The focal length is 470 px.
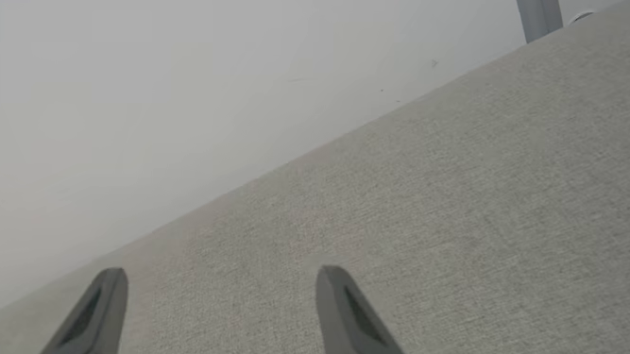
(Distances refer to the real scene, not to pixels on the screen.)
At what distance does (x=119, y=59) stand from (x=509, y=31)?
460 millimetres

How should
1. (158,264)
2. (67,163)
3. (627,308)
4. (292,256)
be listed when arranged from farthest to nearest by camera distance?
(67,163)
(158,264)
(292,256)
(627,308)

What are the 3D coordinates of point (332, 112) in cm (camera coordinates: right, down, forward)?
(1.9, -8.1, 62.0)

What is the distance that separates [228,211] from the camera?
42.0cm

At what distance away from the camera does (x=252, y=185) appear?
44.5 cm

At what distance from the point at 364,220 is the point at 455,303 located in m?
0.092

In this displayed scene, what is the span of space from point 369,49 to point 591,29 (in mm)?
229

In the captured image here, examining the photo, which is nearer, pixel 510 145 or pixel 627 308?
pixel 627 308

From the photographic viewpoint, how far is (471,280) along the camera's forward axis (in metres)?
0.253

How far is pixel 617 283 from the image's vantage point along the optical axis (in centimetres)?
22.5

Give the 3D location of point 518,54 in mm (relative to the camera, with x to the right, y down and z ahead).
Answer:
(165, -102, 438)

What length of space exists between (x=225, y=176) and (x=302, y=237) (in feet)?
1.069

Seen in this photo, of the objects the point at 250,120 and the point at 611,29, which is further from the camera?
the point at 250,120

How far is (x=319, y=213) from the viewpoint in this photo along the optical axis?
35.0 centimetres

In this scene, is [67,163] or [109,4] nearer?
[109,4]

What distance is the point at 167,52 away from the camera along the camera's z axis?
1.787 feet

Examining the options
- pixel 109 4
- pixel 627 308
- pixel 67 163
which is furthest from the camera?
pixel 67 163

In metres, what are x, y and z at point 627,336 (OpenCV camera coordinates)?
(0.121, 0.063, 0.206)

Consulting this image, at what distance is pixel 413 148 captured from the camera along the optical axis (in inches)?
14.78

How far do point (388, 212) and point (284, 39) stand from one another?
31.9 centimetres

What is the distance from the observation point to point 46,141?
56.5 centimetres

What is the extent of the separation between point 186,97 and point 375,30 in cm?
23.7

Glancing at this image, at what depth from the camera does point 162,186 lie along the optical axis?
2.060ft
